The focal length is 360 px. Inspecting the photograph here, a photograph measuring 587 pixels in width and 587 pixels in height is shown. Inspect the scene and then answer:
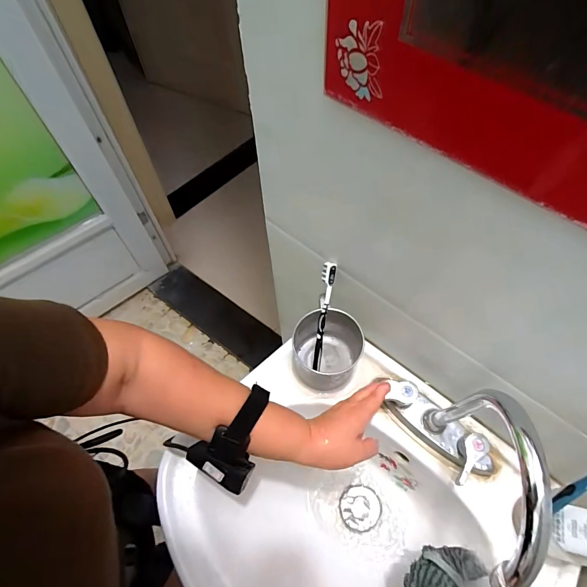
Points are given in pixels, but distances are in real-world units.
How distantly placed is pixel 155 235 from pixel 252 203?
441 millimetres

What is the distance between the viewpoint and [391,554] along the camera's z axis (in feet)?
1.59

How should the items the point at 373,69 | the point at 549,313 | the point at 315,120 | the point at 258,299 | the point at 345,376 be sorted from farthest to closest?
the point at 258,299
the point at 345,376
the point at 315,120
the point at 549,313
the point at 373,69

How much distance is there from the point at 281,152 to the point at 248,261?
4.349 ft

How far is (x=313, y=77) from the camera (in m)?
0.36

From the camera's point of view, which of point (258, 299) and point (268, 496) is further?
point (258, 299)

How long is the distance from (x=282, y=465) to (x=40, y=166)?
982 millimetres

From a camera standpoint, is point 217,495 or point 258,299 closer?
point 217,495

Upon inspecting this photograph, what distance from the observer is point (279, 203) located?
1.534ft

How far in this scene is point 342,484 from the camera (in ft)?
1.77

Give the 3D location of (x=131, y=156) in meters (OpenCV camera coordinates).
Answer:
(-0.603, -0.510, 1.467)

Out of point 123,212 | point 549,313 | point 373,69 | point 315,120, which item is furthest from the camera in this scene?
point 123,212

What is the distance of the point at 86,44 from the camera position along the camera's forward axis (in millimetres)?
1134

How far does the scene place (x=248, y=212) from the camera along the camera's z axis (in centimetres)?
168.6

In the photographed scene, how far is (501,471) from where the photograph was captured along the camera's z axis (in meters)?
0.44

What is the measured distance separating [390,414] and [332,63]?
0.41m

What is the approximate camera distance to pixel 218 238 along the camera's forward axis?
5.672 feet

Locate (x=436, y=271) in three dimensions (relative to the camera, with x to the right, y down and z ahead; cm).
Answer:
(14.9, -2.3, 36.9)

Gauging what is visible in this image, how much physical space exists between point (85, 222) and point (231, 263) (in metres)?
0.66

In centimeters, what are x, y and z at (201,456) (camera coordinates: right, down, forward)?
(-9.7, 17.4, 38.9)

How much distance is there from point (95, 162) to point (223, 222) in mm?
664

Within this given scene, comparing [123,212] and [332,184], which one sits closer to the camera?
[332,184]

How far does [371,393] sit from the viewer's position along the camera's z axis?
1.422 ft
